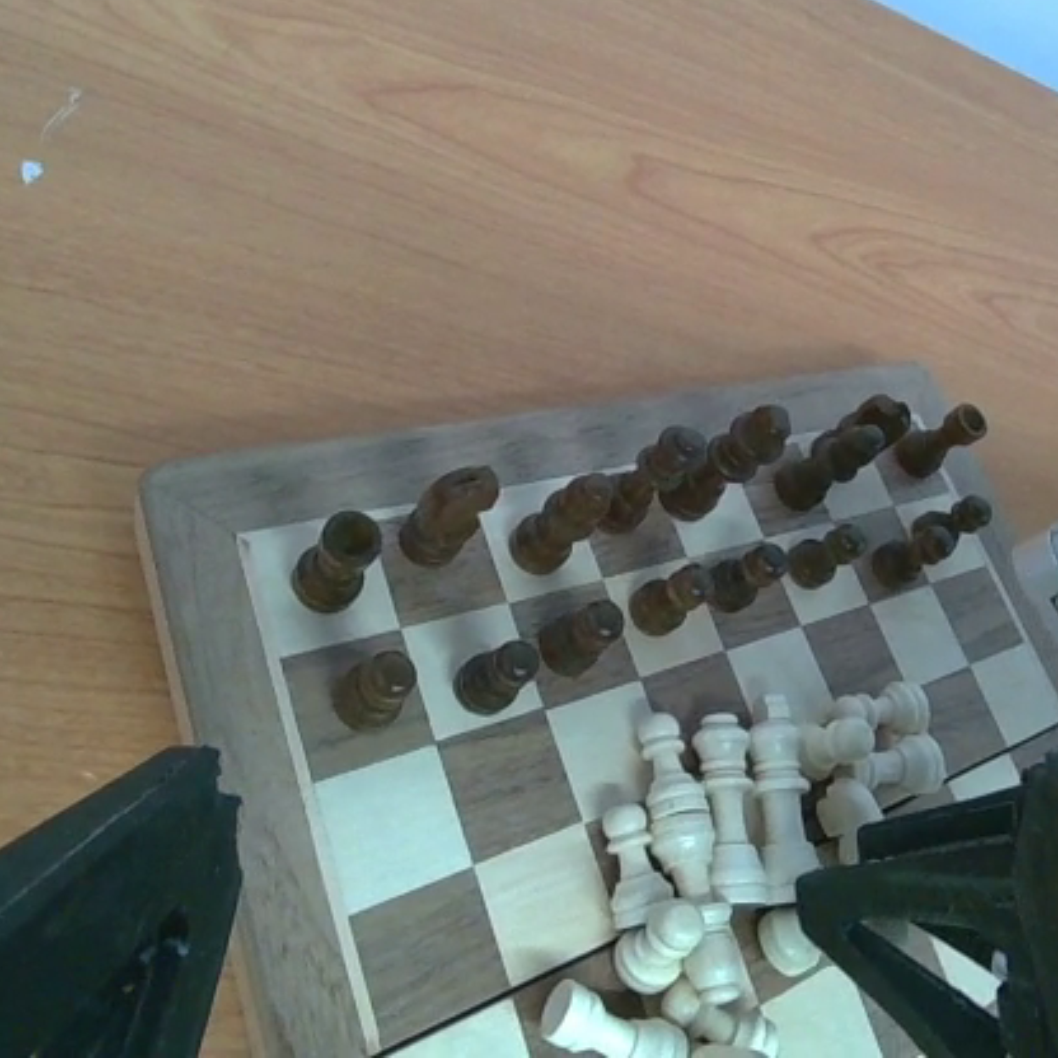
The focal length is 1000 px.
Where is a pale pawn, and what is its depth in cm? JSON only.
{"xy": [649, 957], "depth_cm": 22.8}
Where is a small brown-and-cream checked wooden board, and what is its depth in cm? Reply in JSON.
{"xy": [428, 868], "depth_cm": 22.9}
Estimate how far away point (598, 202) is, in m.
0.386
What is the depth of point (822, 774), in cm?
27.9
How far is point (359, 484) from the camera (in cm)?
26.5
